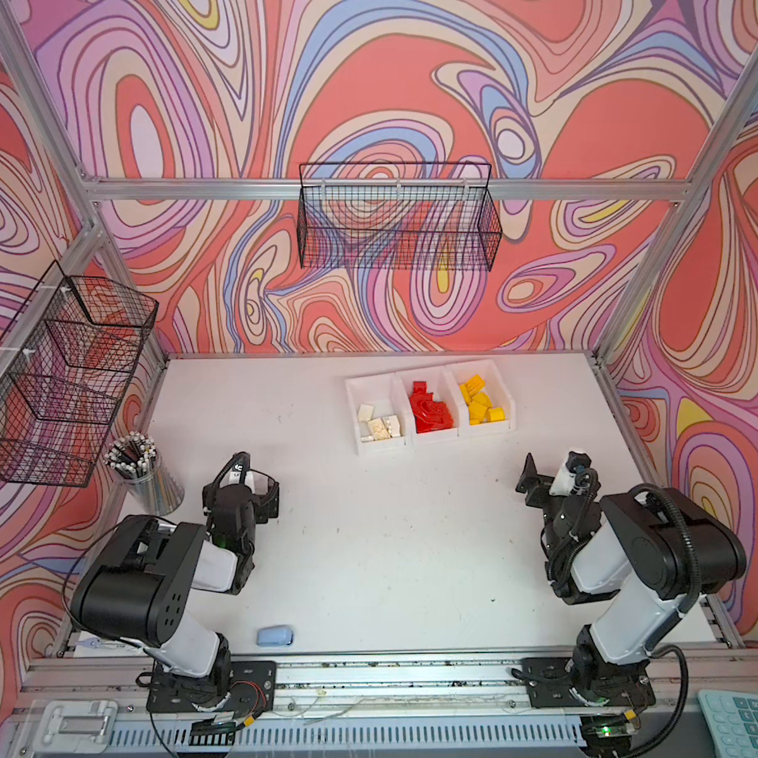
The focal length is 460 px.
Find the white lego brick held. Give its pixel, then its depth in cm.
(379, 430), 106.4 cm
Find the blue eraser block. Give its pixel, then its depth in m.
(266, 636), 0.783 m
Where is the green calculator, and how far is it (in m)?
(739, 724), 0.699 m
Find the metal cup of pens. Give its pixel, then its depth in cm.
(134, 458), 85.4 cm
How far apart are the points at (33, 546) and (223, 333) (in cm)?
64.9
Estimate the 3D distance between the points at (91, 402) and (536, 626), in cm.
84.2
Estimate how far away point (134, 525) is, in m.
0.520
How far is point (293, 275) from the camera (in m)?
1.115
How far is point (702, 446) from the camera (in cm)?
91.5
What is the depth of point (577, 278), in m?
1.126
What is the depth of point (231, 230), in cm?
102.5
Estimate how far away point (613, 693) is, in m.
0.688
